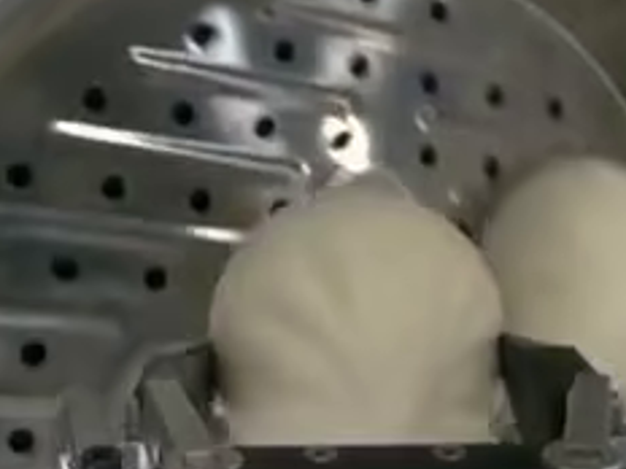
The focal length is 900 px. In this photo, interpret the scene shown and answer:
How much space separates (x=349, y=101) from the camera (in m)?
0.266

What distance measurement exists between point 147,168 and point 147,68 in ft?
0.089

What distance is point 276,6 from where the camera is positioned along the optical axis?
25.5cm

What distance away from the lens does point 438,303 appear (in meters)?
0.227

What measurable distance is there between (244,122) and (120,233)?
47 mm

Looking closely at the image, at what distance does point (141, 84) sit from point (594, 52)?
0.496 ft

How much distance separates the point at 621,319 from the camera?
0.835 ft

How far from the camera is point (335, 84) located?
264 mm

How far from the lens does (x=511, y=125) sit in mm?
290

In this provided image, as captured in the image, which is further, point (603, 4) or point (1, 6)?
point (603, 4)

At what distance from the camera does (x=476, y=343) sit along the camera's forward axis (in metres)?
0.229

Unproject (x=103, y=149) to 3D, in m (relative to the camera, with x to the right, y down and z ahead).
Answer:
(-0.056, -0.023, 0.239)

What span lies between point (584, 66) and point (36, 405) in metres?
0.201

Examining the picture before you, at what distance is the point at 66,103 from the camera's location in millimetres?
234

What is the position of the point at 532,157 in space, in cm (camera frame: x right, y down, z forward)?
(7.3, -2.6, 29.5)

